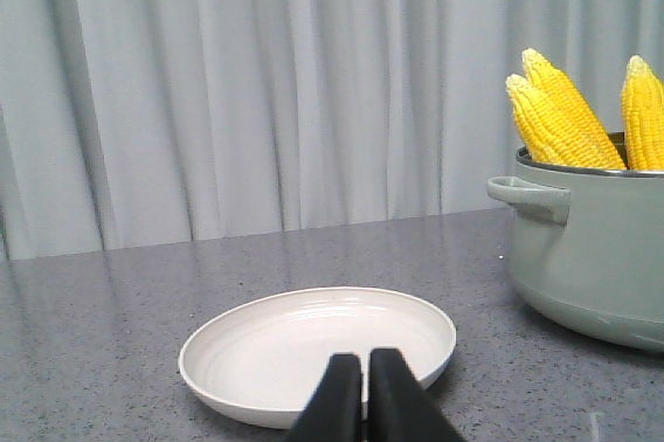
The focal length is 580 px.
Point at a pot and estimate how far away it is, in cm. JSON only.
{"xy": [627, 256], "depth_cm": 38.2}
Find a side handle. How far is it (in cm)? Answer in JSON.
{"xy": [533, 200], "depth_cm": 40.6}
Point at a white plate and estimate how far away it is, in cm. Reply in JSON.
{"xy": [253, 361], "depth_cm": 43.0}
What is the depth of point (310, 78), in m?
0.79
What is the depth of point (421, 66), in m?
0.83
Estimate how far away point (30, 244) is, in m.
0.80
